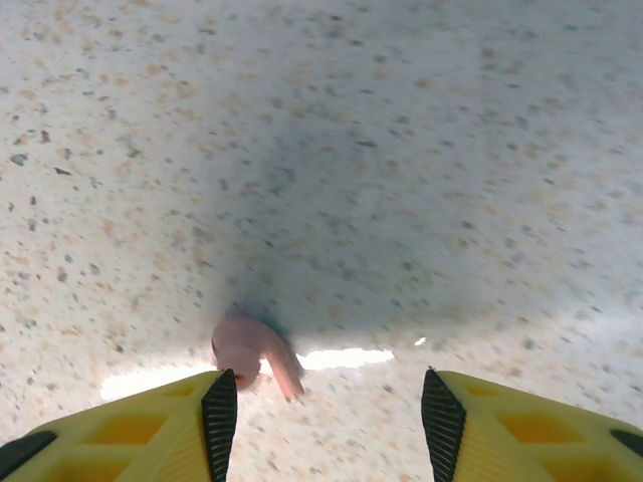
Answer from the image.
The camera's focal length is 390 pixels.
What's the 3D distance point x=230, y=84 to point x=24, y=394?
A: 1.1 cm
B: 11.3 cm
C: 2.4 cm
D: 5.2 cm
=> B
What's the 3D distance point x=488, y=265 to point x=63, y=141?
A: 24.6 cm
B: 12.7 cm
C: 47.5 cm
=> B
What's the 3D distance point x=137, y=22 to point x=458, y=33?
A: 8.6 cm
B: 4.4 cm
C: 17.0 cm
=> A
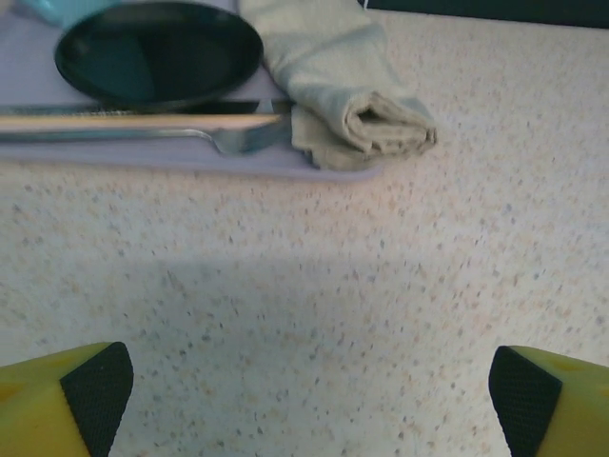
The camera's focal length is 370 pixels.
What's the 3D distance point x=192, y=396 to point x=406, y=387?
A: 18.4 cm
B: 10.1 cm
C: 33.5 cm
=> B
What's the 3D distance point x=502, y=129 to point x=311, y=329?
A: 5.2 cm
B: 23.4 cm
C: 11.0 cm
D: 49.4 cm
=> B
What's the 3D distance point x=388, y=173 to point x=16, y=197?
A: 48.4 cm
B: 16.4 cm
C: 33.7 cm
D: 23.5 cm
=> D
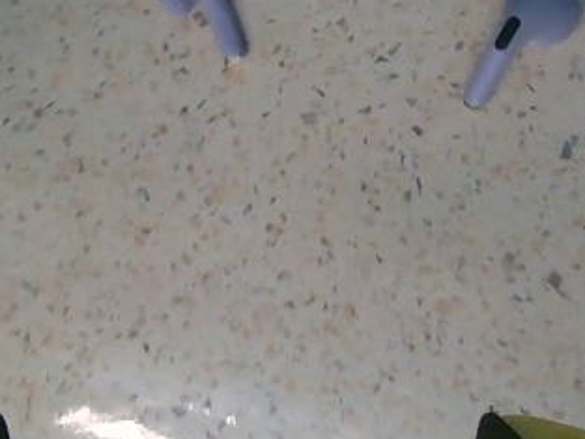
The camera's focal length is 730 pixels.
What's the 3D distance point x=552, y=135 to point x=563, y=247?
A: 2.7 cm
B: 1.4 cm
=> A
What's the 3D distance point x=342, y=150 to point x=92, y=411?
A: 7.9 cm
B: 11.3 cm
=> B
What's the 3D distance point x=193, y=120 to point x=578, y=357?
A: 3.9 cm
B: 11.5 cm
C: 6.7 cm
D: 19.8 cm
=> B
